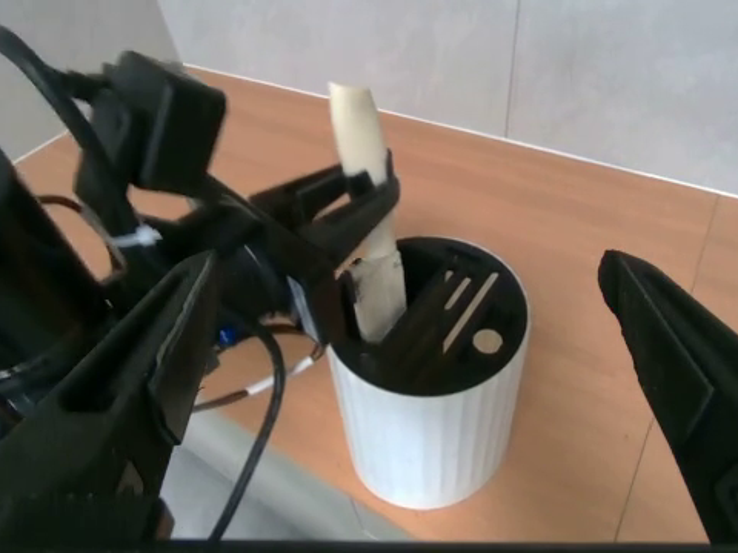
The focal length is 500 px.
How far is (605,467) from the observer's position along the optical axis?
1.562ft

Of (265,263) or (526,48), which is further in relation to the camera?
(526,48)

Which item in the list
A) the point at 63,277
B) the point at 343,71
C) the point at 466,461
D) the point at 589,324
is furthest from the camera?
the point at 343,71

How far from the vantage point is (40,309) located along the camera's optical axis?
22.1 centimetres

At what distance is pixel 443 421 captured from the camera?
0.348 m

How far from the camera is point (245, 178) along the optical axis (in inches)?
34.00

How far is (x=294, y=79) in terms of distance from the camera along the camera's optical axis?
989 mm

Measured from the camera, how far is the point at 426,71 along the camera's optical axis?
81.6cm

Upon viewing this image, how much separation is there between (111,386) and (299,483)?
48.6 centimetres

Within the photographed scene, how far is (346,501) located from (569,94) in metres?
0.617

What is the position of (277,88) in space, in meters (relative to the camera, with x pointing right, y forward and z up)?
(-0.188, 1.033, 0.388)

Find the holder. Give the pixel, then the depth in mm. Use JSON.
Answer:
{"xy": [425, 430], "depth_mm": 355}

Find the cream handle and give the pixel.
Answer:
(355, 139)

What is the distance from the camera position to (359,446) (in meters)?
0.422

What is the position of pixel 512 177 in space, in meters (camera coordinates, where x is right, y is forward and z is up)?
(0.231, 0.802, 0.159)

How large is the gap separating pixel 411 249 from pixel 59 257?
0.818ft

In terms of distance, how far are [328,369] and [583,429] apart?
0.279m

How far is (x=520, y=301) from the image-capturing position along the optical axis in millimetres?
365

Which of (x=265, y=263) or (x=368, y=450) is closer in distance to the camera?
(x=265, y=263)
